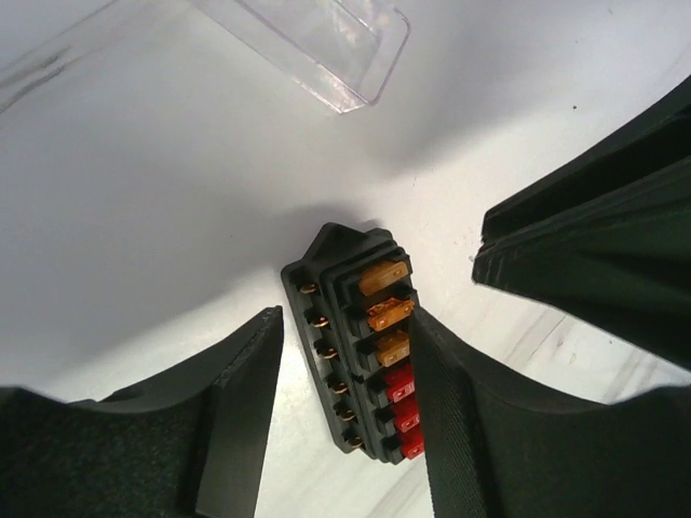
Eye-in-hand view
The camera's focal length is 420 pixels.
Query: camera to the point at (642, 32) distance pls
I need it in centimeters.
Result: around 27.2 centimeters
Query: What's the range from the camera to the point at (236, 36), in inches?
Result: around 5.9 inches
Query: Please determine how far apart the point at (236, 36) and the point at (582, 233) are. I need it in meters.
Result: around 0.133 meters
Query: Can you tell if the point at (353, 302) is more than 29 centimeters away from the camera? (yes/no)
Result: no
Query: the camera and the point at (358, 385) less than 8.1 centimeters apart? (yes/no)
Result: no
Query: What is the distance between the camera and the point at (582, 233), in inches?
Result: around 4.8 inches
